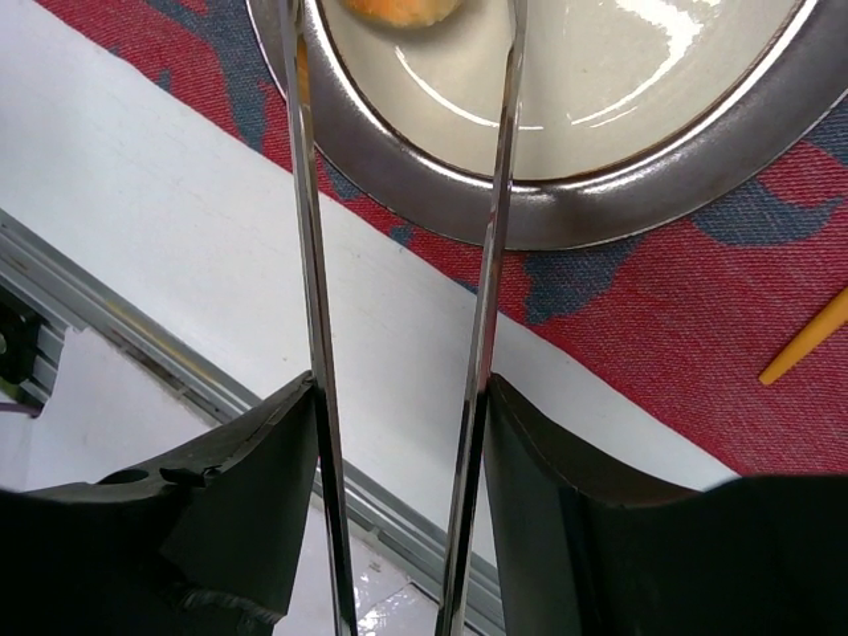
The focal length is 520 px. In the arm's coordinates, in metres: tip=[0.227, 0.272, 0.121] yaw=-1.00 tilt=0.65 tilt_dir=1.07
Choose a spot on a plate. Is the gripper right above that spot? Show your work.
Plate: pixel (636, 80)
Where the gripper would land: (484, 298)
Offset right in the image ≈ 0.053 m
Offset up in the image ≈ 0.087 m
Image right, in the arm's axes = (cos(yaw), sin(yaw)) = (cos(-1.00), sin(-1.00)) = (0.540, -0.841)
Image up, in the arm's axes = (-sin(yaw), cos(yaw)) = (0.841, 0.540)
Move = offset right × image right + offset up × image up = 0.053 × (0.540, -0.841) + 0.087 × (0.841, 0.540) = (0.102, 0.002) m
Target = tip + move = (0.227, 0.272) + (0.102, 0.002) = (0.329, 0.274) m
Distance to move = √(0.102² + 0.002²) = 0.102 m
Lined up (within 0.02 m)? 0.102 ≥ 0.02, so no
